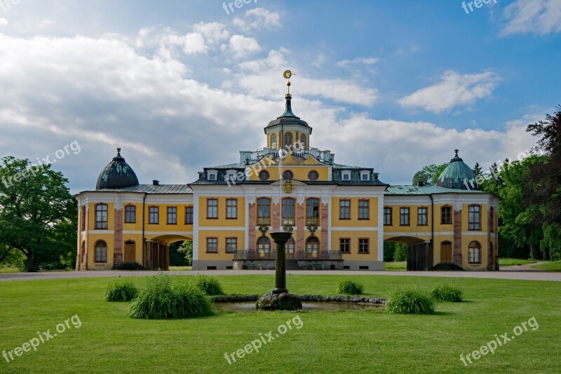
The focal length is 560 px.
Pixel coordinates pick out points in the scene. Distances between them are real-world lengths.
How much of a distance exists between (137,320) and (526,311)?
10459 millimetres

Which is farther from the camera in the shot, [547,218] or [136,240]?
[136,240]

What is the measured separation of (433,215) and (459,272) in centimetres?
887

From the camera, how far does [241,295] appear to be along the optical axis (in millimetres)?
19250

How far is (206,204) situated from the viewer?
157 feet

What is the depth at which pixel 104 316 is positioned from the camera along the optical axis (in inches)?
559

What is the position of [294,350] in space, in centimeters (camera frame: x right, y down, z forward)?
(24, 292, 1006)

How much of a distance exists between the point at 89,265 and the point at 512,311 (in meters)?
38.2

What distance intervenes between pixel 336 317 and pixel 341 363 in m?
5.03

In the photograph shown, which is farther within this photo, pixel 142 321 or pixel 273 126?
pixel 273 126

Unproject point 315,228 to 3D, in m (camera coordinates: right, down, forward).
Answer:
(2.88, 3.44, 46.72)

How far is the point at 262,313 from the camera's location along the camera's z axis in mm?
15078

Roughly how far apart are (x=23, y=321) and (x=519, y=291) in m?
17.7

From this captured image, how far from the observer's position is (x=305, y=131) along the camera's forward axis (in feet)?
172

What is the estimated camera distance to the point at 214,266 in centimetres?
4719

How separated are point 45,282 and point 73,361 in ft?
63.0

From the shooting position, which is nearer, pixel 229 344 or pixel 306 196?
pixel 229 344

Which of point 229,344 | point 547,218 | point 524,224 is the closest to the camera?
point 229,344

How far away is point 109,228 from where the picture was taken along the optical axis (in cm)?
4722

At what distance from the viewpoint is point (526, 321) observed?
44.7 ft

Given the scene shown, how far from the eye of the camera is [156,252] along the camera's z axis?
5144 centimetres

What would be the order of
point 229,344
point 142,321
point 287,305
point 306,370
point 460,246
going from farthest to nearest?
point 460,246 → point 287,305 → point 142,321 → point 229,344 → point 306,370

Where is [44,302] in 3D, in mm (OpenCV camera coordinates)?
(-7315, 3565, 17438)
